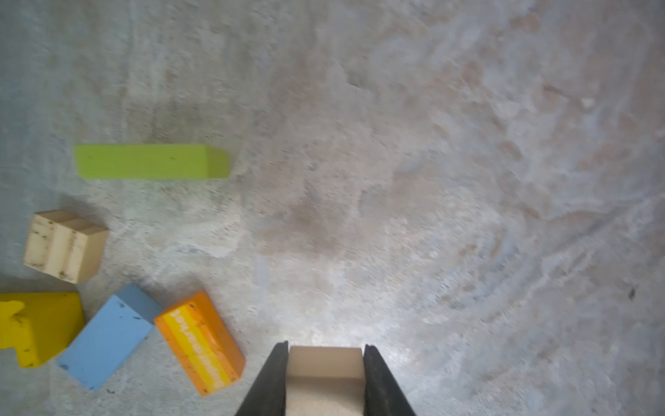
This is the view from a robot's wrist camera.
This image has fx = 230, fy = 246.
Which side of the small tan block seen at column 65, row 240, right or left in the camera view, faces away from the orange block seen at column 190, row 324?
Left
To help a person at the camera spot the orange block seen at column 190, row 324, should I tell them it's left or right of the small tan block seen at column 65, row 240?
Right
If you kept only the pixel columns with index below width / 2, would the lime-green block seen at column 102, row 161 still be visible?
Yes
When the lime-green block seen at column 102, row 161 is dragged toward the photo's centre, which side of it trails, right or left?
Left
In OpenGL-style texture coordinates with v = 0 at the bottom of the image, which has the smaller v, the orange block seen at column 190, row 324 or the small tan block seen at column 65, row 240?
The orange block
